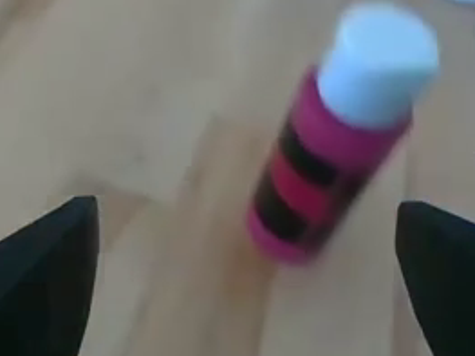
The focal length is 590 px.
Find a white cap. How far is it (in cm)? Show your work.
Position in the image: (381, 60)
Endpoints: (354, 125), (404, 11)
Apparent size = √((404 - 354)² + (125 - 11)²) = 124 px
True size ≈ 3.4 cm
Distance from the camera = focal length × true size / apparent size = 590 × 3.4 / 124 = 16.2 cm
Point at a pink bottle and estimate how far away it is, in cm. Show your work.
Position in the image: (349, 116)
Endpoints: (292, 109), (385, 157)
Apparent size = √((385 - 292)² + (157 - 109)²) = 105 px
True size ≈ 3.0 cm
Distance from the camera = focal length × true size / apparent size = 590 × 3.0 / 105 = 16.9 cm
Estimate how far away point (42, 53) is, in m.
0.265
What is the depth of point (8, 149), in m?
0.231
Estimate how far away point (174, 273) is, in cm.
21.0
